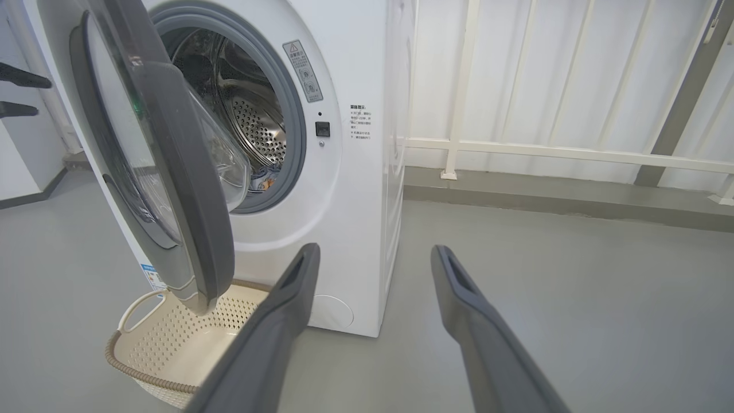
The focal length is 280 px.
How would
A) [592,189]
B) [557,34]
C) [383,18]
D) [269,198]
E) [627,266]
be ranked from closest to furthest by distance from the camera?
1. [383,18]
2. [269,198]
3. [627,266]
4. [557,34]
5. [592,189]

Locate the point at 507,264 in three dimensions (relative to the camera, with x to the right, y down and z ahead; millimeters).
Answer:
(406, 170, 801)

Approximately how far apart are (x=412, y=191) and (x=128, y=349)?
93.8 cm

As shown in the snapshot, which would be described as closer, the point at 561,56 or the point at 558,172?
the point at 561,56

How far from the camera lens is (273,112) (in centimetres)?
70.2

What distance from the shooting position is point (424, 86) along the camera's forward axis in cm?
104.5

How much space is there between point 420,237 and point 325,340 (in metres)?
0.459

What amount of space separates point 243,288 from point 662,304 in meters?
0.982

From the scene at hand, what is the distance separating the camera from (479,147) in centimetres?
107.6

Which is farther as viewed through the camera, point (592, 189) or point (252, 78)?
point (592, 189)

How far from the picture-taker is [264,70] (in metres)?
0.385

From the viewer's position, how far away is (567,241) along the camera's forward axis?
0.893 meters

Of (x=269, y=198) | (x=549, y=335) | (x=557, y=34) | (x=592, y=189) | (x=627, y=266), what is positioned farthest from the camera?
(x=592, y=189)

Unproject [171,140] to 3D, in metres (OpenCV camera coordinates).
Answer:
(-0.139, -0.047, 0.198)

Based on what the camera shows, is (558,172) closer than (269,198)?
No

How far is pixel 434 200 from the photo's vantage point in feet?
3.716

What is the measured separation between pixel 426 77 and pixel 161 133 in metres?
1.006

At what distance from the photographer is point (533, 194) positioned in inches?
41.15

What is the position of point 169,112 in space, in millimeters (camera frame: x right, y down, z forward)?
(-140, -66, 195)

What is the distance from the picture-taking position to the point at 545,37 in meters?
0.938

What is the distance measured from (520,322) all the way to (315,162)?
57.0cm

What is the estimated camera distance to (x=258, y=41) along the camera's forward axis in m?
0.370

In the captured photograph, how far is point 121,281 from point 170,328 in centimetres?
35.4
